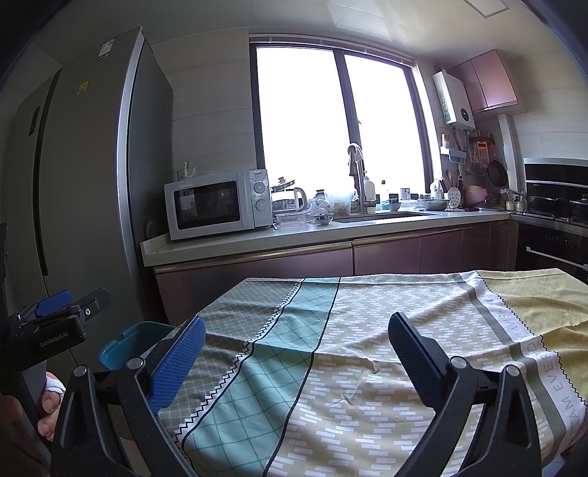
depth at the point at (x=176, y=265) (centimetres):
70.0
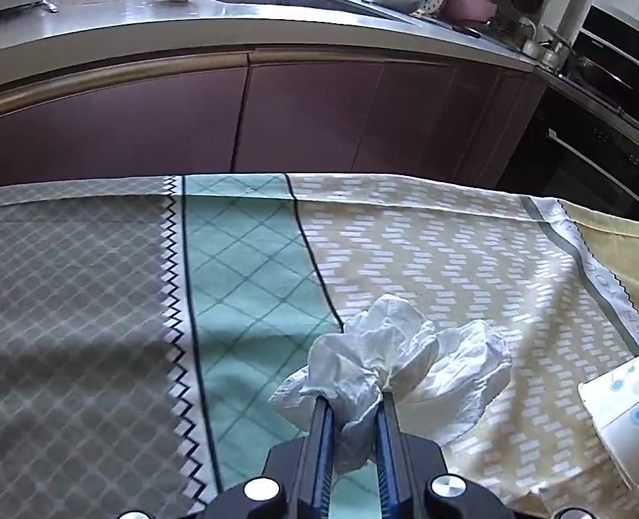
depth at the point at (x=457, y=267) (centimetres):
32.7
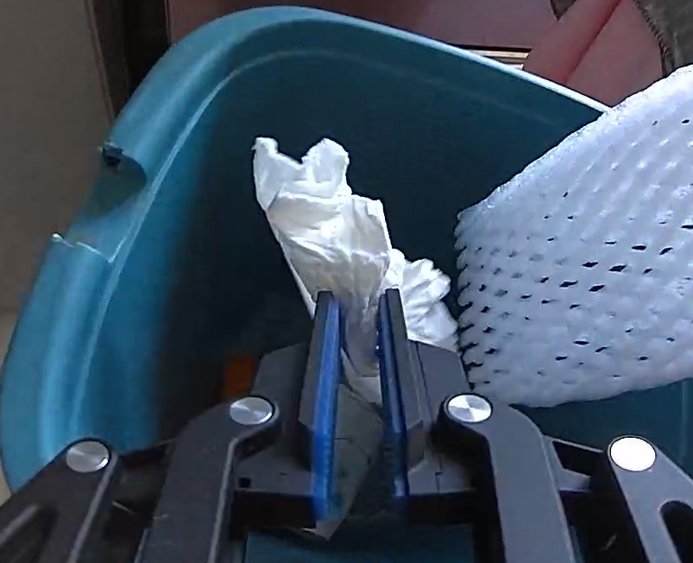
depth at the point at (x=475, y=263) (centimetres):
16.3
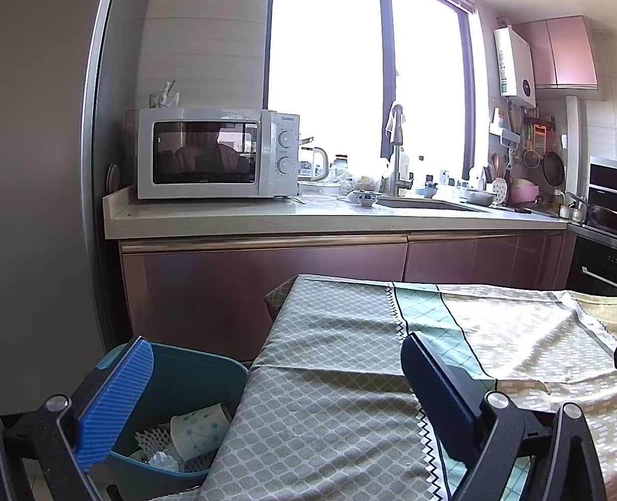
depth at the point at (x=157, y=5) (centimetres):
82.6
